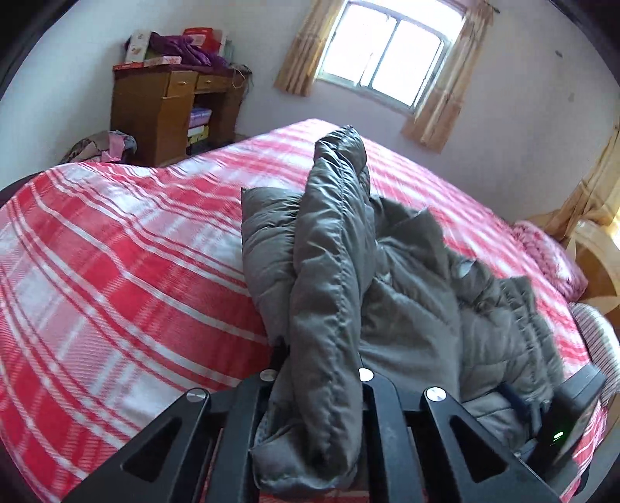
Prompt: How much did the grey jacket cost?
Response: I can't tell what the jacket cost from a photo.

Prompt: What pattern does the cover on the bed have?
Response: It has a plaid pattern of crossing red and white stripes.

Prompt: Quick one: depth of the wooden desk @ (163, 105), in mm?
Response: 977 mm

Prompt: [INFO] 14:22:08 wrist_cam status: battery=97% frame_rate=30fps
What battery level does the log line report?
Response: The log line reports a battery level of 97%.

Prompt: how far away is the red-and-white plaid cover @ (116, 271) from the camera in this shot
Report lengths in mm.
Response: 166 mm

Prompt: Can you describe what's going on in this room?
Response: A grey puffy jacket is bunched up on a bed, with black gripper fingers around part of it. Behind the bed are a brown desk with assorted things piled on it and a bright window with tan curtains. Pillows are visible along the right side.

